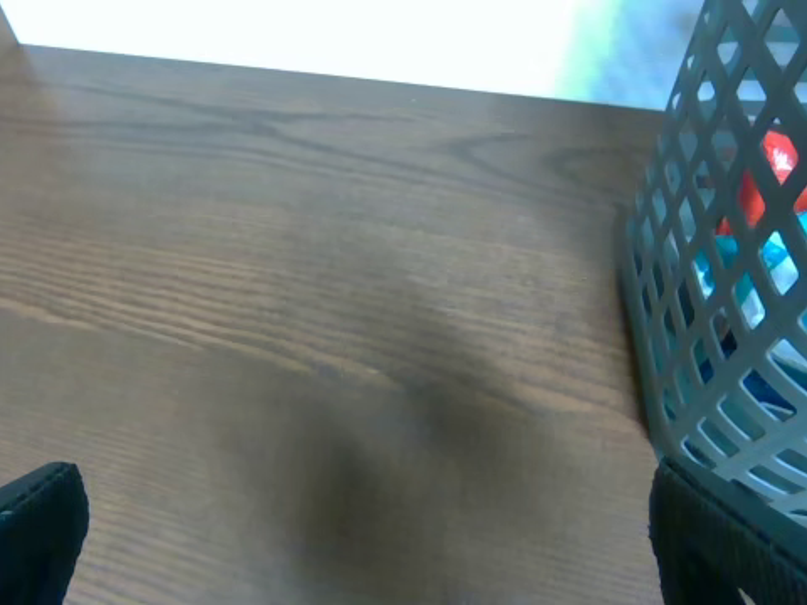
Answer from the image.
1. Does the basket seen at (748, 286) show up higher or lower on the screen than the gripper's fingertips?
Higher.
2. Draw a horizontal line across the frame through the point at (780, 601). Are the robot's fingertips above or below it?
Above.
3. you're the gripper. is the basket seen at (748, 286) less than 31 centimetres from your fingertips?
Yes.
